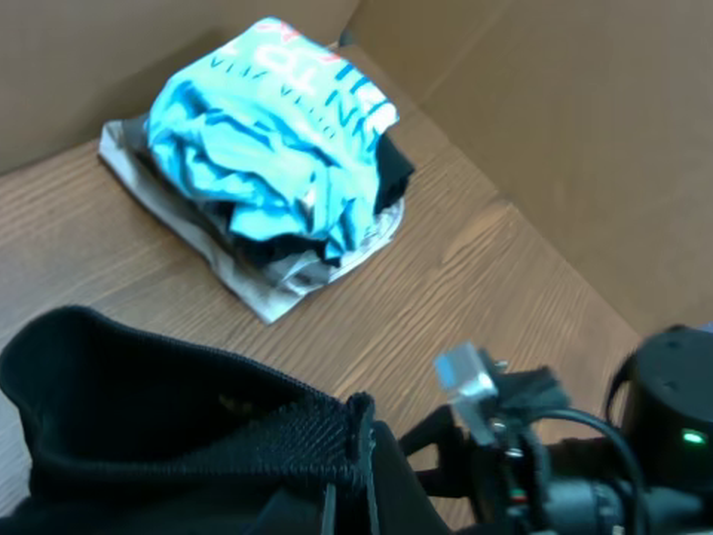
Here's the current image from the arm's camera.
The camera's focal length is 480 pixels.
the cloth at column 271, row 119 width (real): 0.224 m
